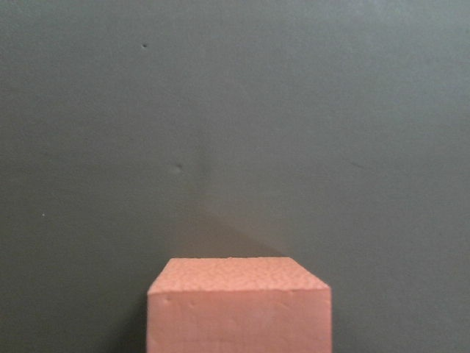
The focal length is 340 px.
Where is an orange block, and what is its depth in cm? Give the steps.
Pixel: (239, 309)
Endpoints: (147, 305), (331, 305)
Span in the image = 331 - 147 = 184 px
True span: about 6.2 cm
Depth = focal length * true span / span in the image = 340 * 6.2 / 184 = 11.5 cm
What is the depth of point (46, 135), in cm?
17.0
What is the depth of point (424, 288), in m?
0.18
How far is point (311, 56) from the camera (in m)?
0.18
